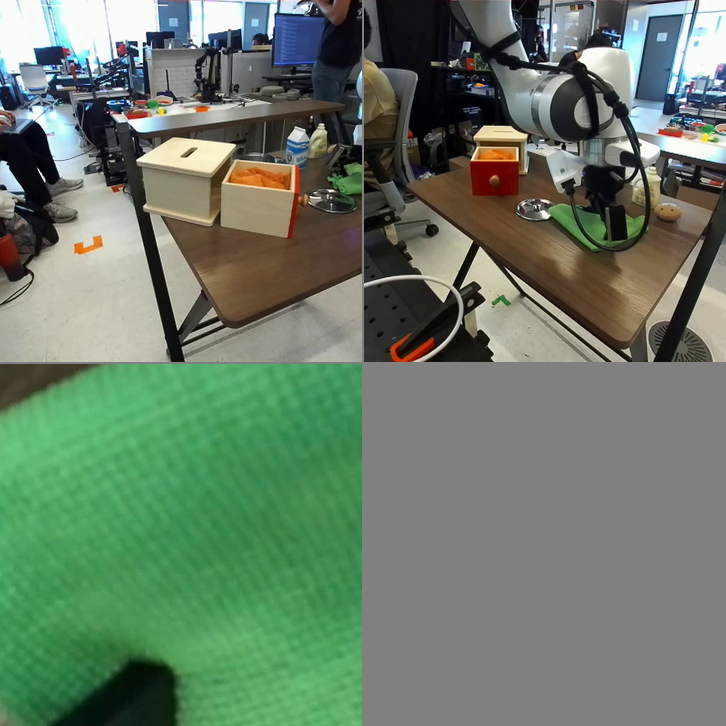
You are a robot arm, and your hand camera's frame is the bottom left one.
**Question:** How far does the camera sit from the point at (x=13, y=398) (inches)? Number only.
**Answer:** 5.0

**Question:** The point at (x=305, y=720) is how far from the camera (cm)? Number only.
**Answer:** 14.1

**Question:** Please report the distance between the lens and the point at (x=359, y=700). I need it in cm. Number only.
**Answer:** 13.8

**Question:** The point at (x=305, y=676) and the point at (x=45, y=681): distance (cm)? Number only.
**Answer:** 4.2

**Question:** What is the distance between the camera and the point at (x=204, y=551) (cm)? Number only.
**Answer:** 12.6

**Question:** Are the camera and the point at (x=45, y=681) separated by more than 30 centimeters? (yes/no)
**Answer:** no

